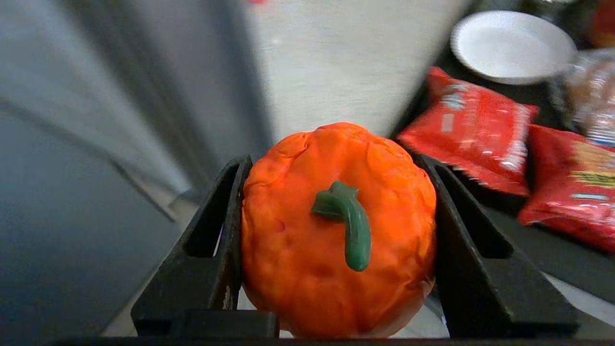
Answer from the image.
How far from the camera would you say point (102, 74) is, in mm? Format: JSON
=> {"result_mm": 160}
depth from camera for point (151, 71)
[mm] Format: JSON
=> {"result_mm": 157}
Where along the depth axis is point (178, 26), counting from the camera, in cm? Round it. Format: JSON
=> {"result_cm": 15}
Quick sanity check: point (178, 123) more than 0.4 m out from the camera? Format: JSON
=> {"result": false}
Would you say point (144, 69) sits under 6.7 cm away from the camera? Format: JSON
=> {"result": false}
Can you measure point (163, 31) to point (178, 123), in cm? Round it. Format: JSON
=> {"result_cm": 6}
